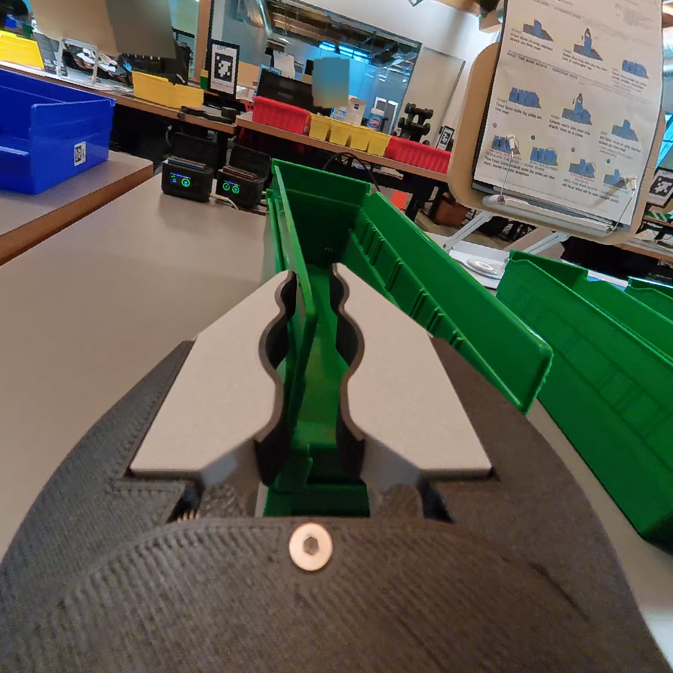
Looking through the camera, the blue bin at (x=0, y=130) is about 0.54 m away.
Measured from the camera, the long green bin at (x=411, y=285) sits behind point (x=374, y=332) by 0.15 m.
The image puts the grey table at (x=78, y=340) at a depth of 0.25 m.
The nearer to the camera, of point (x=195, y=104) and point (x=649, y=377), is point (x=649, y=377).
Between point (x=23, y=95) and point (x=457, y=576), the lens is nearest to point (x=457, y=576).
Measured in 3D, the distance from the grey table at (x=78, y=340) to the long green bin at (x=411, y=285) is 0.24 m.
